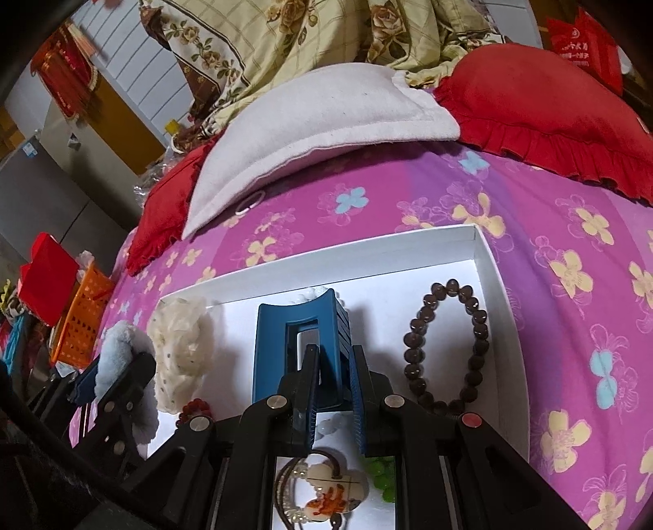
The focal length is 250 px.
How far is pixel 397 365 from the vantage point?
0.469ft

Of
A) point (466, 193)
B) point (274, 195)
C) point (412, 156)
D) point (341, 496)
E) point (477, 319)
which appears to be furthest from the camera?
point (274, 195)

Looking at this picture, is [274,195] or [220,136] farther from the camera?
[220,136]

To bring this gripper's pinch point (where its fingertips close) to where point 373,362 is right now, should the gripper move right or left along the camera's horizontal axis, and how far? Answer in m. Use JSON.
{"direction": "right", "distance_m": 0.026}

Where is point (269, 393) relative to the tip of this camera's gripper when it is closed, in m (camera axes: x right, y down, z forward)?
(-0.031, 0.016, -0.011)

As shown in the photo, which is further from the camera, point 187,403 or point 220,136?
point 220,136

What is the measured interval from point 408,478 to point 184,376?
20.9cm

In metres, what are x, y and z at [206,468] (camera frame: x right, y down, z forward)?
(-0.035, 0.050, 0.052)

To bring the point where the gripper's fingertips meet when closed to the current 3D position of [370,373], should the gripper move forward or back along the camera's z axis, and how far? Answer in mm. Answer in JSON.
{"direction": "back", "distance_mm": 34}

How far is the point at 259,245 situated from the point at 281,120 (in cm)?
15.7

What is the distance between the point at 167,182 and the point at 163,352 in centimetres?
41.3

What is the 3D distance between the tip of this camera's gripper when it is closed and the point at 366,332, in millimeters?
42

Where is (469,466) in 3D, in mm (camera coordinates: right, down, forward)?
(38, 48, 48)

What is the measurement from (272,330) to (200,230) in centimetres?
34.0

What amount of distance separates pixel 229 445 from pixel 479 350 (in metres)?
0.128

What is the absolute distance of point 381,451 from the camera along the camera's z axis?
6.5cm

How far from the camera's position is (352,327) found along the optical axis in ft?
0.556

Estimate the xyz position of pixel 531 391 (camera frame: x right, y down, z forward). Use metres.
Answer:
(0.108, 0.054, 0.094)

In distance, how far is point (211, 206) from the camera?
13.14 inches

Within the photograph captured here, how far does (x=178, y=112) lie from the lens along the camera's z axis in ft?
2.588

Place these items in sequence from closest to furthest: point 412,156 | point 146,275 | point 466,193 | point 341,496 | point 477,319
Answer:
point 341,496 → point 477,319 → point 466,193 → point 412,156 → point 146,275

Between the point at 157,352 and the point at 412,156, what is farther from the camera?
the point at 412,156

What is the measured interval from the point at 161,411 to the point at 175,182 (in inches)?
16.68

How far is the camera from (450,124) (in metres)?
0.192

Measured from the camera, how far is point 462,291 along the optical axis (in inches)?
5.50

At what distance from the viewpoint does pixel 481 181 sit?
0.180 m

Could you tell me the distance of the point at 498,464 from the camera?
0.047 meters
